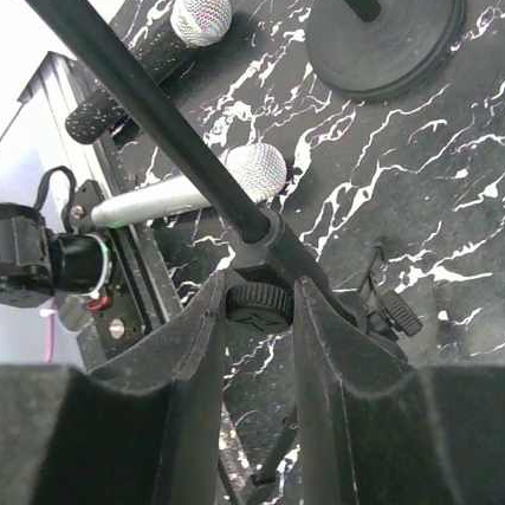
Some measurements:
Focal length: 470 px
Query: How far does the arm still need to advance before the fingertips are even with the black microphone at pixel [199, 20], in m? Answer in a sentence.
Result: Along the tool axis, the black microphone at pixel [199, 20] sits beyond the tool tip by 0.308 metres.
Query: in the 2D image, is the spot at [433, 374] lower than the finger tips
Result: Yes.
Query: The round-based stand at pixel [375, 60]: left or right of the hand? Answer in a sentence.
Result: To center on the round-based stand at pixel [375, 60], the arm must translate right.
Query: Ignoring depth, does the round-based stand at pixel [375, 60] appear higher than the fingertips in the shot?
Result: Yes.
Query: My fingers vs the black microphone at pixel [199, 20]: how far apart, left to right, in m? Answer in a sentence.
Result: Compared with the fingertips, the black microphone at pixel [199, 20] sits off to the side by 0.057 metres to the left.
